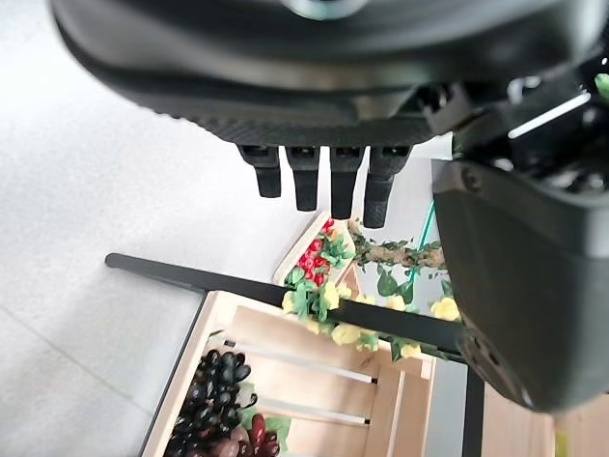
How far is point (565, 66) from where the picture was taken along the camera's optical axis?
46mm

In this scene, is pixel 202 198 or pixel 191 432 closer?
pixel 191 432

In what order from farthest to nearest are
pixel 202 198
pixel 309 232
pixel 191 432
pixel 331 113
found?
pixel 309 232 > pixel 202 198 > pixel 191 432 > pixel 331 113

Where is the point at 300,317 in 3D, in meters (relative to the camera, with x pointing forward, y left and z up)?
(0.345, 0.004, -0.105)

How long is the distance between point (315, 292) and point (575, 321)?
29.9cm

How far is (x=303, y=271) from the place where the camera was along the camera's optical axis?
1012 millimetres

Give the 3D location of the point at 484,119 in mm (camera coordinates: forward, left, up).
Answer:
(55, -34, 21)

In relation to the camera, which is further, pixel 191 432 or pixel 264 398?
pixel 264 398

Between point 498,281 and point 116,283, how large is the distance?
0.70 meters

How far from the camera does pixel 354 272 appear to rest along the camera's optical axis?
118.4cm

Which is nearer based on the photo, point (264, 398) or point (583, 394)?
point (583, 394)

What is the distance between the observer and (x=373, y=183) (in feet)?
0.44

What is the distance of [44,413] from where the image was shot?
52.5 cm

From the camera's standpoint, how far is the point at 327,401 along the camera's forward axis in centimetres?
46.5

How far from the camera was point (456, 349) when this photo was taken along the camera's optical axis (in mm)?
250

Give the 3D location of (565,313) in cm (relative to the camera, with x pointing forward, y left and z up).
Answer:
(5.6, -5.3, -1.7)

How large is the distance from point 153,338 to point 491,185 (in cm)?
78.1

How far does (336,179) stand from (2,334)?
2.072 feet

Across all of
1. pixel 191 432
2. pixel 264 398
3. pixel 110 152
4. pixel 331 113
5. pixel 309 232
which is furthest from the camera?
pixel 309 232

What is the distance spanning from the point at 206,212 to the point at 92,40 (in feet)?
2.52

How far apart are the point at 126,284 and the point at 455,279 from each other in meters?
0.69

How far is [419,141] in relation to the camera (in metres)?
0.08

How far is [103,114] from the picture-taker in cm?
58.0
